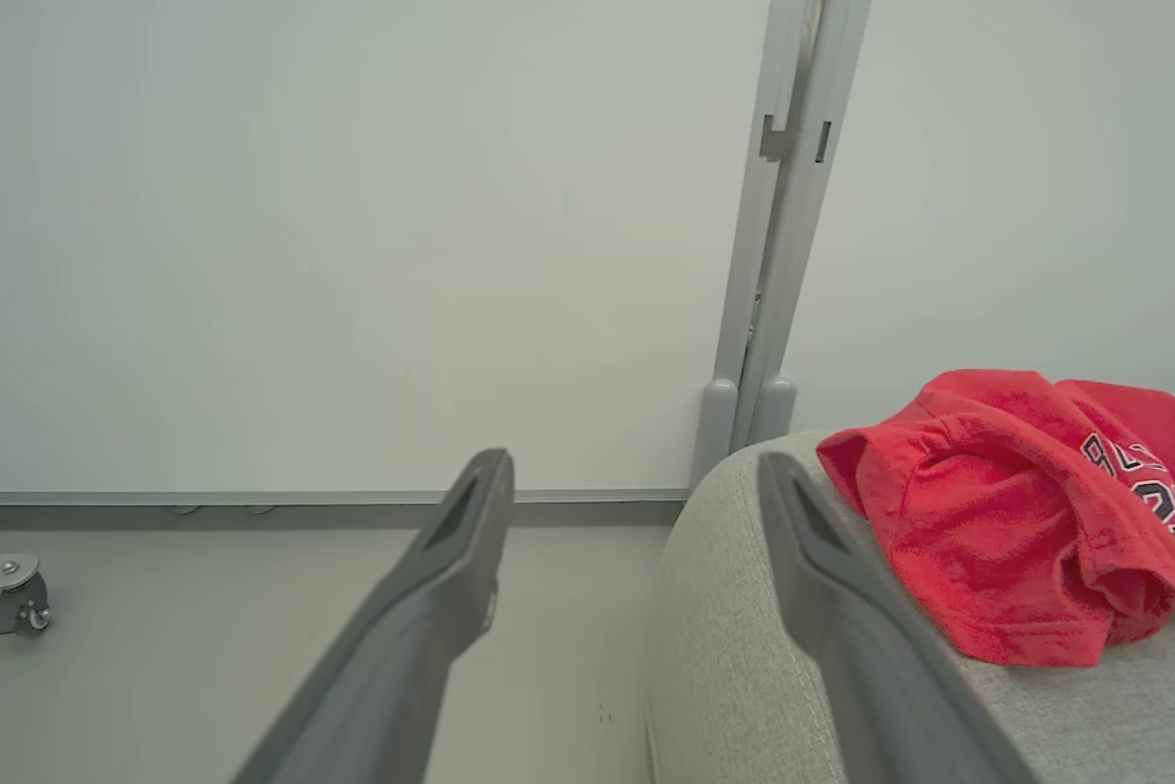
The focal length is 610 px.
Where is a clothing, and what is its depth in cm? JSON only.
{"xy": [1071, 503], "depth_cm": 23.8}
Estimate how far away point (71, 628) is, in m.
0.631
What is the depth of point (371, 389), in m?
0.648
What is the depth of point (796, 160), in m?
0.565
